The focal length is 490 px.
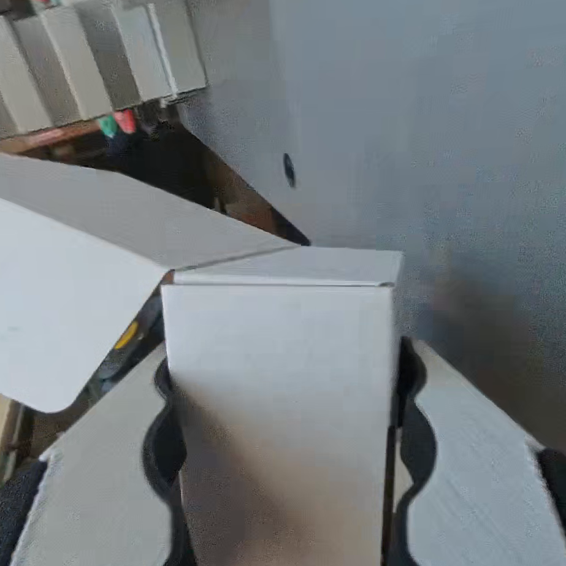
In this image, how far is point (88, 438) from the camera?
0.091 metres

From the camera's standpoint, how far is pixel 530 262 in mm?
191

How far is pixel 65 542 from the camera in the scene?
0.068 metres

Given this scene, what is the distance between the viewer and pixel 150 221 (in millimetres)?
173

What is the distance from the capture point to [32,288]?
0.140m

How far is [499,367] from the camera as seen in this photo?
0.731 ft

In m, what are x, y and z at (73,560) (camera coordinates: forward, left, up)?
(0.065, 0.030, -0.040)

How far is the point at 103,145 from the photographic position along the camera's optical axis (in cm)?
173.3

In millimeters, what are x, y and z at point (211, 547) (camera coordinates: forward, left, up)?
(117, 19, -70)

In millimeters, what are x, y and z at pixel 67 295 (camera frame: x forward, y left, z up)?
(138, 58, -5)

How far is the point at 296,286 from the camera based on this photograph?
0.107 m

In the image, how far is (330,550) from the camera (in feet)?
0.362
